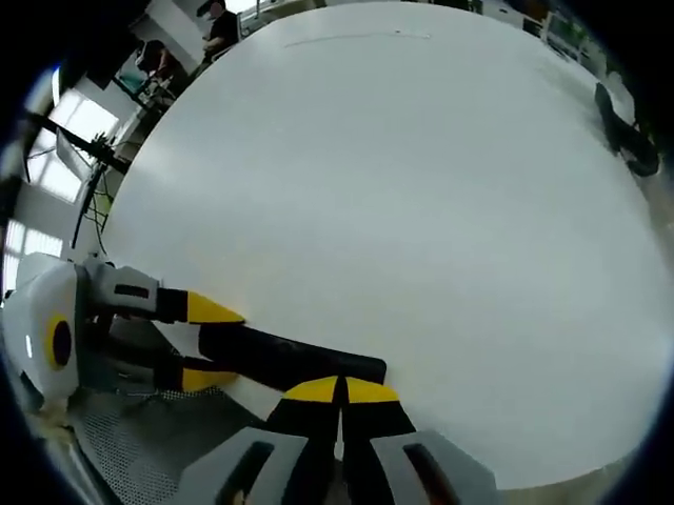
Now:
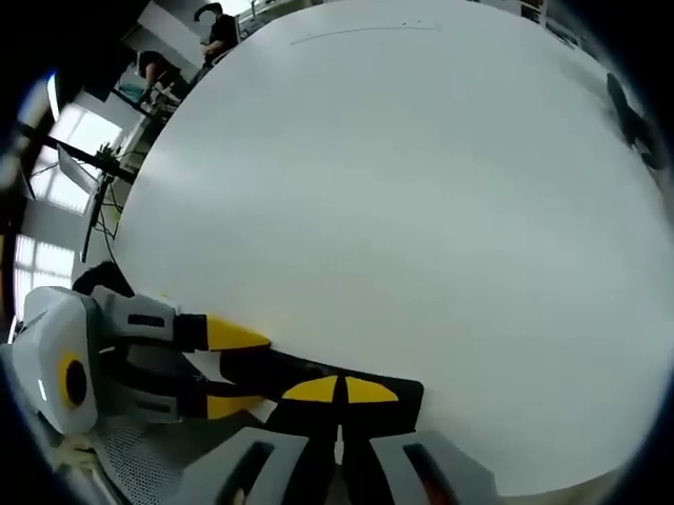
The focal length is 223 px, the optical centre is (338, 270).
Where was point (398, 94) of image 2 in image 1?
[381, 97]
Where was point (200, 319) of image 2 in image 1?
[182, 294]
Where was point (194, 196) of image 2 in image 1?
[184, 185]
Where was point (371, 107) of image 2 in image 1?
[354, 109]
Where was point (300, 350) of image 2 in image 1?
[272, 329]
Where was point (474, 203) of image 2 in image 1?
[442, 196]
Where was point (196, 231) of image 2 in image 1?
[184, 218]
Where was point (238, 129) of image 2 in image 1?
[230, 125]
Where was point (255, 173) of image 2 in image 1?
[242, 165]
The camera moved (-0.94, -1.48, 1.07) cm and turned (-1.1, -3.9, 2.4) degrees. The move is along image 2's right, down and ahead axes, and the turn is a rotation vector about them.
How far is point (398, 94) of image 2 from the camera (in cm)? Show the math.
Same point in image 1: (381, 97)
Lens distortion: too large to triangulate
Depth by eye ~ 16.1 cm
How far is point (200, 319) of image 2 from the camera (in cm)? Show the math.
Same point in image 1: (182, 294)
Lens distortion: too large to triangulate
Depth by eye ~ 11.9 cm
